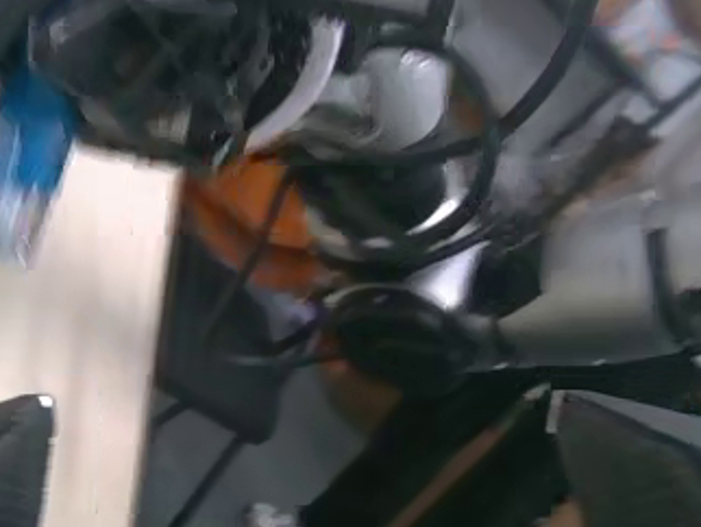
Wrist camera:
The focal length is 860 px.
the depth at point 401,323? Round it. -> About 14 inches
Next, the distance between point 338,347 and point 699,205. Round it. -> About 6 inches
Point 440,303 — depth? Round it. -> About 14 inches
